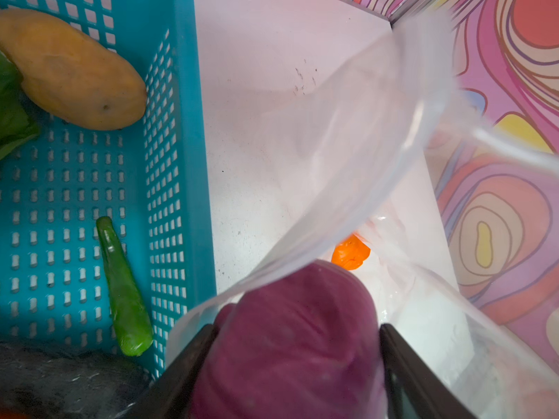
In the left-right direction, how far is the onion from the fingers? 0.1 in to the left
Along the viewing direction, how far away is the onion? 2.9 in
